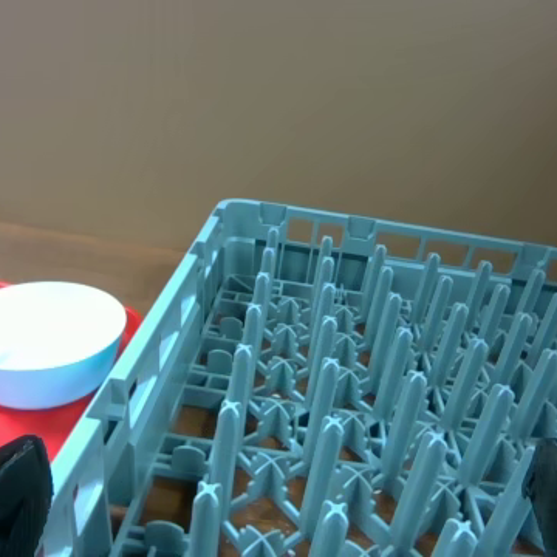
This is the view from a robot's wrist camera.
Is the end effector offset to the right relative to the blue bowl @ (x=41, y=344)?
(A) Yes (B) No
(A) Yes
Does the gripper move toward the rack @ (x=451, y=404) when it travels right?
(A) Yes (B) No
(A) Yes
